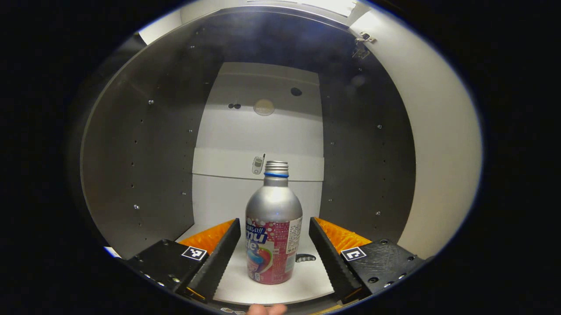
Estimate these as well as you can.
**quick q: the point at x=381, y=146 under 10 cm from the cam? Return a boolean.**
false

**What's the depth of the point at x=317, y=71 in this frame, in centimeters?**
41.1 cm

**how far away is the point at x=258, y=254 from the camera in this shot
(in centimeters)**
11.2 cm

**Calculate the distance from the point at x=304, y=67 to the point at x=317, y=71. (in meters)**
0.052 m

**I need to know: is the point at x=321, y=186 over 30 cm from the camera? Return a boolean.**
true

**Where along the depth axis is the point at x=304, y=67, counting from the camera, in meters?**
0.396 m

